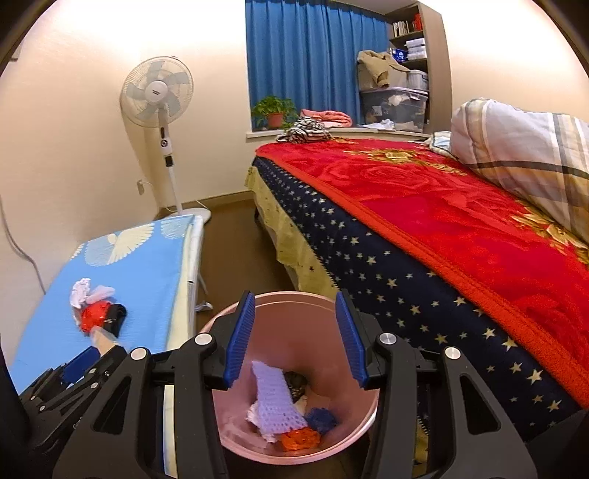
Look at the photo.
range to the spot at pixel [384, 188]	1 ft.
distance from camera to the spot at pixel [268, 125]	6 ft.
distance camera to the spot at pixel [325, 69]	6 ft.
